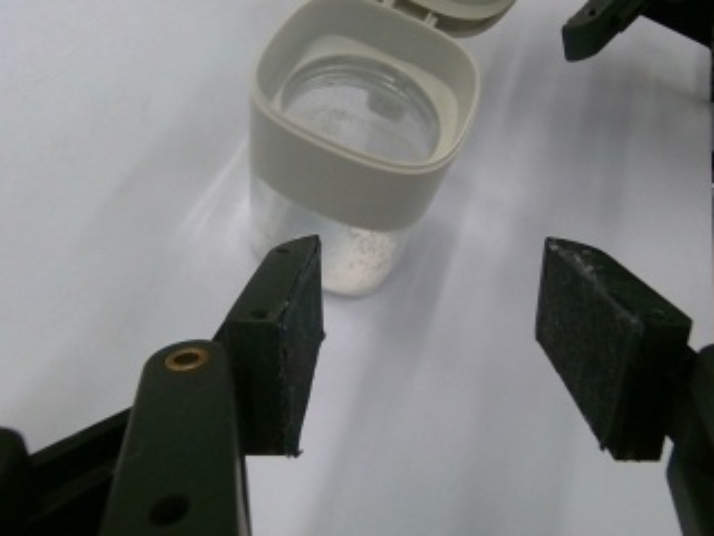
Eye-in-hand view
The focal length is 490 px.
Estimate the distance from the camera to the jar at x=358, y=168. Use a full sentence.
The distance between the camera and the jar at x=358, y=168 comes out to 151 mm.
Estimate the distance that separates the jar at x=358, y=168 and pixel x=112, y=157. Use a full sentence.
As the crow flies, the jar at x=358, y=168 to pixel x=112, y=157 is 162 mm.
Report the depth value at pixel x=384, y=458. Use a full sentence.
The z-distance from the camera to pixel x=384, y=458 is 210 mm.
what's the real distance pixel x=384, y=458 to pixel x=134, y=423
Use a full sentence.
The distance of pixel x=384, y=458 from pixel x=134, y=423 is about 167 mm.
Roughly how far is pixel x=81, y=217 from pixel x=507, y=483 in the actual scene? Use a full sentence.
The segment joining pixel x=81, y=217 and pixel x=507, y=483 has a length of 232 mm.
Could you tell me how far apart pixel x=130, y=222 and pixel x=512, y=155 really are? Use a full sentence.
The distance separating pixel x=130, y=222 and pixel x=512, y=155 is roughly 223 mm.
